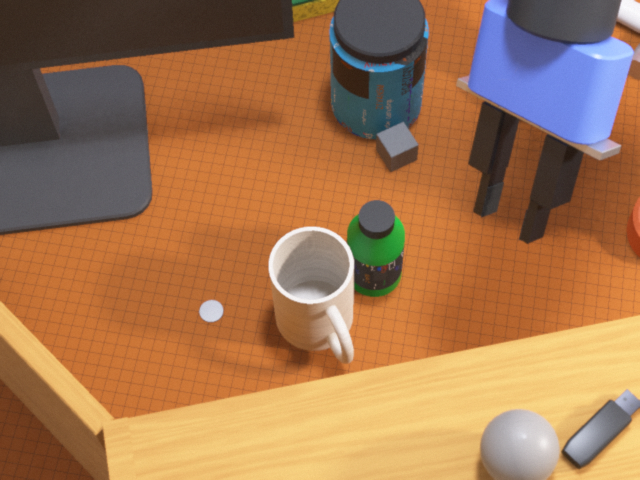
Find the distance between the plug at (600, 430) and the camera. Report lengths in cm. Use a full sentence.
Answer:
The plug at (600, 430) sits 68.0 cm from the camera.
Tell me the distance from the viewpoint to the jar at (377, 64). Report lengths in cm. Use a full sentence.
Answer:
The distance from the camera to the jar at (377, 64) is 105.2 cm.
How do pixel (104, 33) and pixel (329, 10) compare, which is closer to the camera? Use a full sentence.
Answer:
For pixel (104, 33) versus pixel (329, 10), closer to the camera is pixel (104, 33).
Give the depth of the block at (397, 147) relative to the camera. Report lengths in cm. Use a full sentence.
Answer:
In this image, the depth of the block at (397, 147) is roughly 112.2 cm.
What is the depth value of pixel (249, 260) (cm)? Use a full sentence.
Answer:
Seen from the camera, pixel (249, 260) lies at a depth of 110.5 cm.
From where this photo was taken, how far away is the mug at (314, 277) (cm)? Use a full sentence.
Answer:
The mug at (314, 277) lies at roughly 108.4 cm from the camera.
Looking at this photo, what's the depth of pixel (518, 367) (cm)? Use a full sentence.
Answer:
Measured from the camera, pixel (518, 367) is 70.8 cm away.
